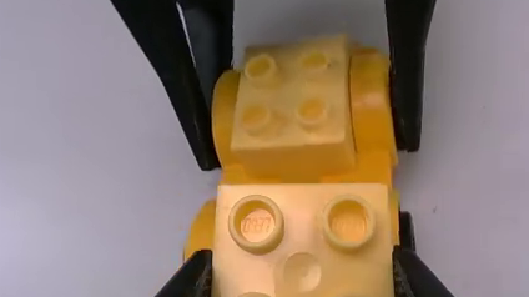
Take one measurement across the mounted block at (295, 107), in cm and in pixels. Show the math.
Real size ≈ 2.9 cm
Edges: (234, 109), (349, 107)
Size in pixels = √((349 − 234)² + (109 − 107)²) = 115 px
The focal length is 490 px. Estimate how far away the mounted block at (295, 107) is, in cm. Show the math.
Distance = focal length × real size / size in pixels = 490 × 2.9 / 115 = 12.4 cm
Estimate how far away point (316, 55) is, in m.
0.130
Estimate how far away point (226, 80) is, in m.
0.144
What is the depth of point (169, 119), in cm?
19.0
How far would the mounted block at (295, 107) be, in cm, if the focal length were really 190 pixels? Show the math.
Distance = focal length × real size / size in pixels = 190 × 2.9 / 115 = 4.8 cm
